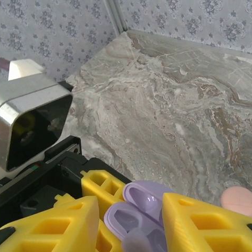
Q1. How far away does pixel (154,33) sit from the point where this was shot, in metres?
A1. Maybe 0.703m.

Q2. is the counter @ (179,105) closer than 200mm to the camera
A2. No

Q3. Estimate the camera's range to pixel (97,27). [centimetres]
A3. The camera is 74.9cm from pixel (97,27).

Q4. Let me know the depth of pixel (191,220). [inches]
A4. 2.6in from the camera.

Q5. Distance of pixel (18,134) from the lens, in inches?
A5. That's 3.7in.

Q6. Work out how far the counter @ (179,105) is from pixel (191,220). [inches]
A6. My estimate is 16.5in.

